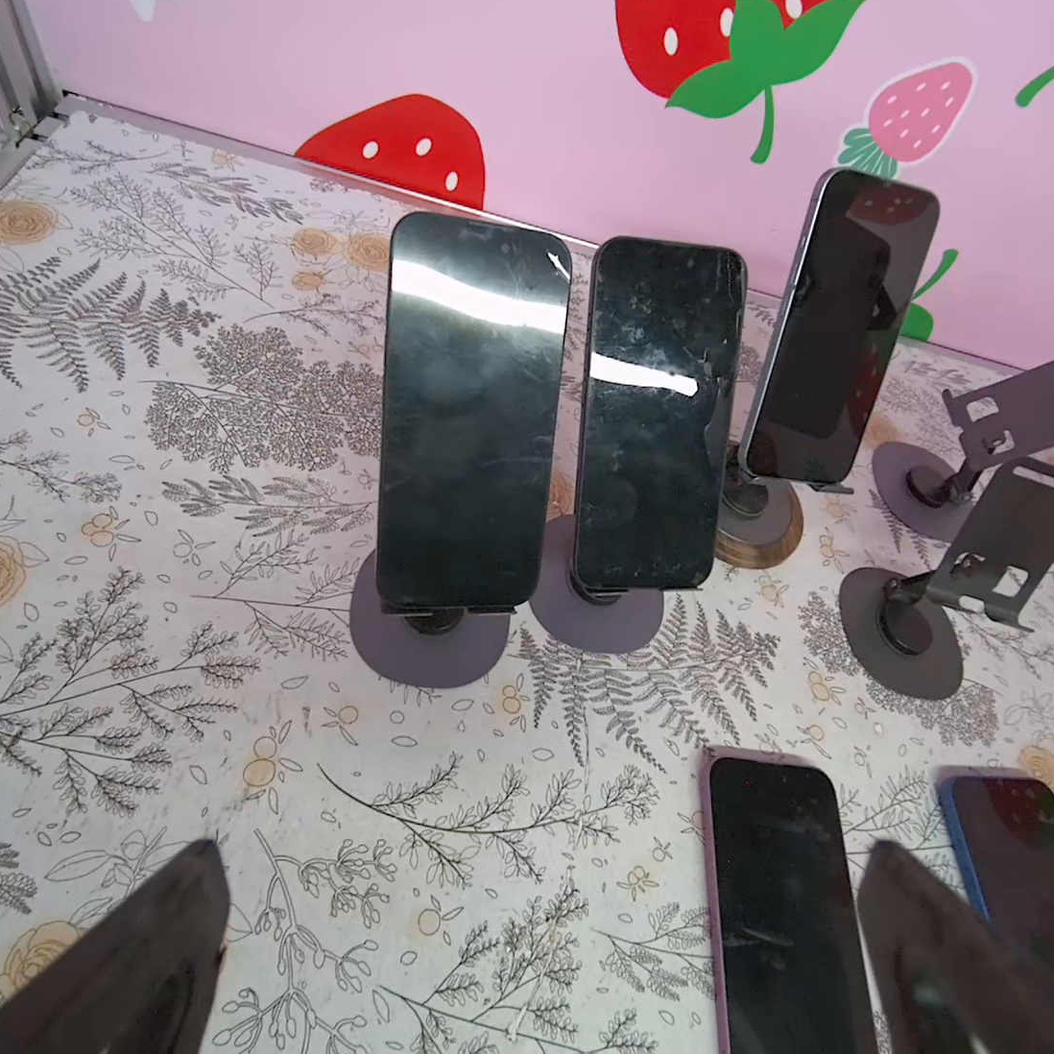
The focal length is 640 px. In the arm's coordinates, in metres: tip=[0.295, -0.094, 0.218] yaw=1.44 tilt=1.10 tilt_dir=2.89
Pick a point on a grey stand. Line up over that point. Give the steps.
Grey stand: pixel (442, 659)
Spot straight below the gripper: (416, 960)
Error right in the picture ≈ -0.001 m
Error up in the picture ≈ 0.119 m
Picture right, in the arm's axes = (cos(yaw), sin(yaw)) = (cos(1.44), sin(1.44)) = (0.130, 0.991)
Picture up, in the arm's axes = (-sin(yaw), cos(yaw)) = (-0.991, 0.130)
Move = error right × picture right + error up × picture up = -0.001 × (0.130, 0.991) + 0.119 × (-0.991, 0.130) = (-0.118, 0.014) m
Target = tip + move = (0.295, -0.094) + (-0.118, 0.014) = (0.177, -0.080) m
Distance to move = √((-0.118)² + 0.014²) = 0.119 m
Lined up before moving (within 0.02 m)? 0.119 ≥ 0.02, so no
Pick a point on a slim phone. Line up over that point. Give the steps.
Slim phone: pixel (480, 279)
Spot straight below the gripper: (416, 960)
Error right in the picture ≈ -0.012 m, after correcting for the viewing angle (in raw pixels, the point is right of the landing spot)
Error up in the picture ≈ 0.197 m
Picture right, in the arm's axes = (cos(yaw), sin(yaw)) = (cos(1.44), sin(1.44)) = (0.130, 0.991)
Picture up, in the arm's axes = (-sin(yaw), cos(yaw)) = (-0.991, 0.130)
Move = error right × picture right + error up × picture up = -0.012 × (0.130, 0.991) + 0.197 × (-0.991, 0.130) = (-0.197, 0.014) m
Target = tip + move = (0.295, -0.094) + (-0.197, 0.014) = (0.098, -0.080) m
Distance to move = √((-0.197)² + 0.014²) = 0.197 m
Lined up before moving (within 0.02 m)? 0.197 ≥ 0.02, so no
